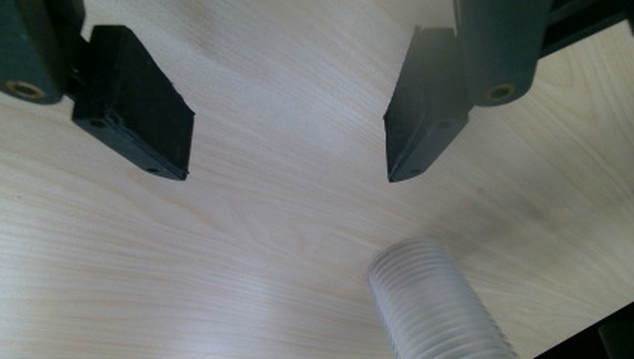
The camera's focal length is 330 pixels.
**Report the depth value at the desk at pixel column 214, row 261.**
Around 22 centimeters.

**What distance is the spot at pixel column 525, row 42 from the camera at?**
Around 5 centimeters.

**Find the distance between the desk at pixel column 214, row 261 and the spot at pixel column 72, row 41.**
Around 17 centimeters.

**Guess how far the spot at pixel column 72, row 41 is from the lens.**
Around 7 centimeters.

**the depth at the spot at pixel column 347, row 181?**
Around 20 centimeters.

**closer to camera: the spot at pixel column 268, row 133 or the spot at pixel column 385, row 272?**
The spot at pixel column 268, row 133.

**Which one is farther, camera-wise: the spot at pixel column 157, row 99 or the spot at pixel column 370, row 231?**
The spot at pixel column 370, row 231.

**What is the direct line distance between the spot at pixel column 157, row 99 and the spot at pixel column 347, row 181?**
Around 13 centimeters.

